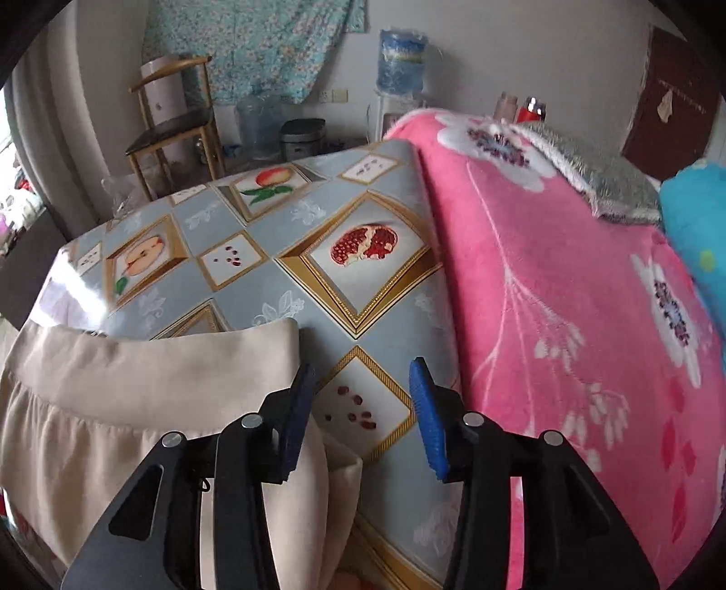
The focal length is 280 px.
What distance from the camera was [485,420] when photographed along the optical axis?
2.93 inches

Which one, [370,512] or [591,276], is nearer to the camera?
[370,512]

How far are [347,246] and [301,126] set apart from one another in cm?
136.7

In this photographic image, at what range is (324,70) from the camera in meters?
1.20

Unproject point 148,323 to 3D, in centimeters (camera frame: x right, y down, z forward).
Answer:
(-21.6, 2.4, 22.6)

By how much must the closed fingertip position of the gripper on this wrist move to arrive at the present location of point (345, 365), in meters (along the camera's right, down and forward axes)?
(-0.011, 0.009, 0.063)

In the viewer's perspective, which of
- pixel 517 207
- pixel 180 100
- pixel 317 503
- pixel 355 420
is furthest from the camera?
pixel 180 100

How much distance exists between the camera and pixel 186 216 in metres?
0.33

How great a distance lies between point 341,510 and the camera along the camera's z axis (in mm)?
123

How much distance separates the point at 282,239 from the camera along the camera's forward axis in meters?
0.29

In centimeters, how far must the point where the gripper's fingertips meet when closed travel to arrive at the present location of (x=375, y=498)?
8.1

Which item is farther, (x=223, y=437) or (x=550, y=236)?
(x=550, y=236)

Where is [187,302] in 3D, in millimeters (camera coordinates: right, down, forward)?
(-173, 2, 243)

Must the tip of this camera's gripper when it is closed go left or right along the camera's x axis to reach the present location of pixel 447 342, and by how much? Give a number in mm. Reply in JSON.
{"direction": "right", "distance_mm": 64}

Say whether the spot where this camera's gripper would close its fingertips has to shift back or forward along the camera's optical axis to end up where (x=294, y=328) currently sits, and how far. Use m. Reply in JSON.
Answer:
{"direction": "forward", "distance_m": 0.074}

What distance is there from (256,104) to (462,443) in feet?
5.45

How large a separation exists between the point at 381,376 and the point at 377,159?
29.8 cm

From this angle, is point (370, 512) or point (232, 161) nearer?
point (370, 512)

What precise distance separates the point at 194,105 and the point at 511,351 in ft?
6.41

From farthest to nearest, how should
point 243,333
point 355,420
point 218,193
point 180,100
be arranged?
1. point 180,100
2. point 218,193
3. point 243,333
4. point 355,420

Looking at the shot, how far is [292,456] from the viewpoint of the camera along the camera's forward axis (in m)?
0.07

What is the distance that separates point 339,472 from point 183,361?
13.2 centimetres

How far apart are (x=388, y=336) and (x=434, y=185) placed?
0.23m

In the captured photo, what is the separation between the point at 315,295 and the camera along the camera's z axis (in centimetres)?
23.6

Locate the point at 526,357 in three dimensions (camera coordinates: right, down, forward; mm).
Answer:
(128, 44, 184)

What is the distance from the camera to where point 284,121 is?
133.2 cm

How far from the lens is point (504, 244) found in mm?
245
